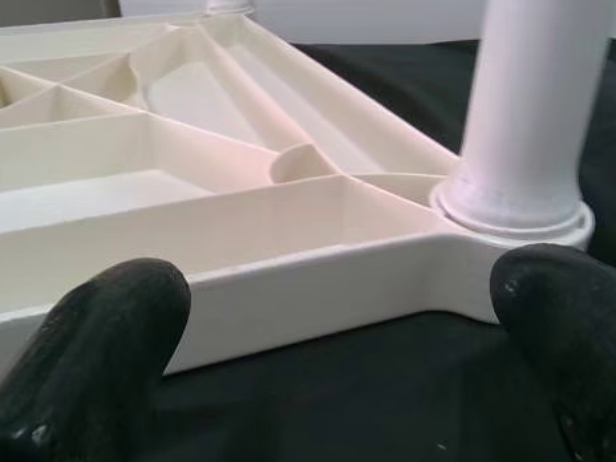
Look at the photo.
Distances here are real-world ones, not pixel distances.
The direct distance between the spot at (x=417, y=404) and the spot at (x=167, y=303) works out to 8 cm.
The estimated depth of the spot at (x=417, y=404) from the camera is 13 cm.
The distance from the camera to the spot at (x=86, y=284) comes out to 8 cm.
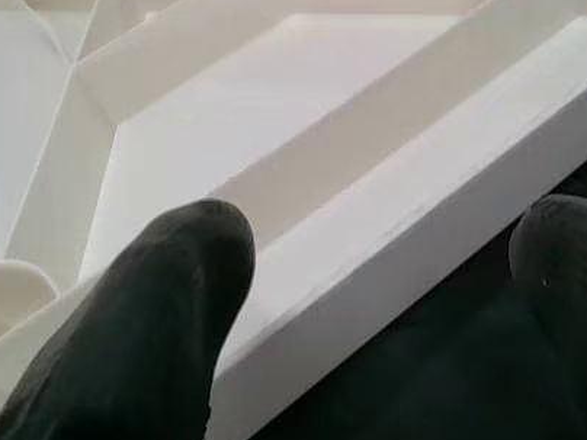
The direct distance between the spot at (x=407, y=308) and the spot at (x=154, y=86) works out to 12 cm.
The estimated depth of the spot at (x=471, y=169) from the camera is 14 cm.
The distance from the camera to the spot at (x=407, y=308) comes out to 15 cm.
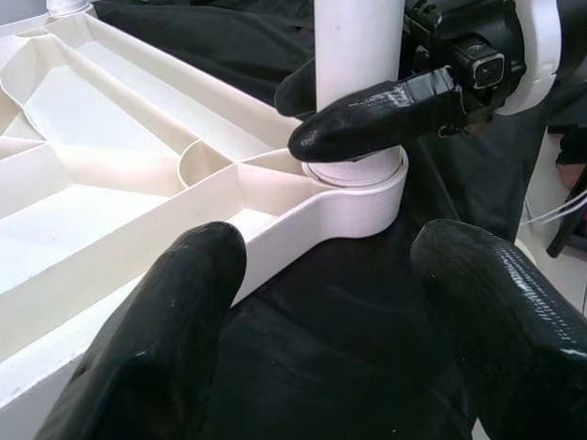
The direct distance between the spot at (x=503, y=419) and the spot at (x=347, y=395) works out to 9 cm.
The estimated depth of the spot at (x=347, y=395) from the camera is 14 cm.
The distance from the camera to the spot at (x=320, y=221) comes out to 19 cm.
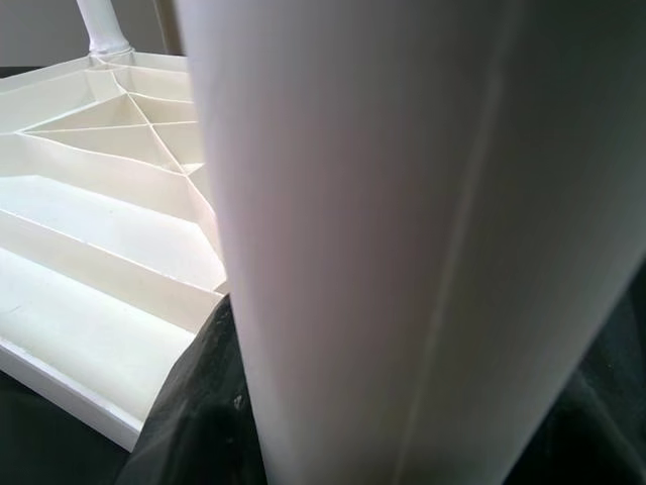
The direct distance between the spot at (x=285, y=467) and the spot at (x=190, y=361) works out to 2 cm.
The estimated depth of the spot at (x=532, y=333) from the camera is 6 cm.
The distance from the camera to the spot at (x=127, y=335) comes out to 16 cm.
